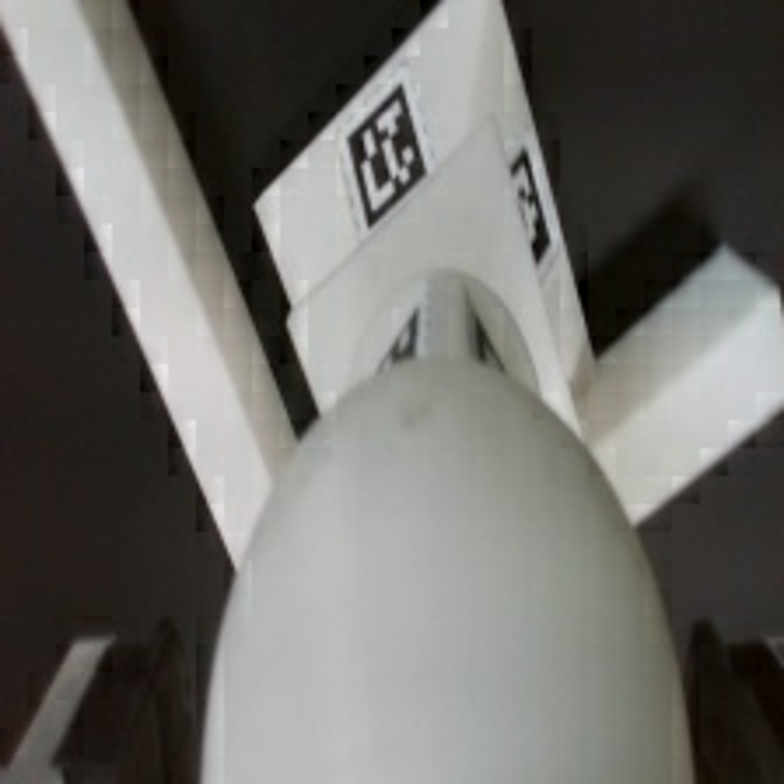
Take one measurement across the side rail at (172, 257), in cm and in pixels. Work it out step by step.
Actual size ≈ 3.4 cm
Endpoints: (115, 283), (218, 238)
Apparent size = √((218 − 115)² + (283 − 238)²) = 112 px
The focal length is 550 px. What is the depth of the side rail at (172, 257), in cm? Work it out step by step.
Distance from the camera = focal length × actual size / apparent size = 550 × 3.4 / 112 = 16.7 cm
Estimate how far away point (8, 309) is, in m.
0.198
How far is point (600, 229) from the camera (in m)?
0.190
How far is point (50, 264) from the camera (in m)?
0.194
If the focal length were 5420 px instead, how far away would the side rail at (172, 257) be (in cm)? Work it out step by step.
Distance from the camera = focal length × actual size / apparent size = 5420 × 3.4 / 112 = 164.5 cm
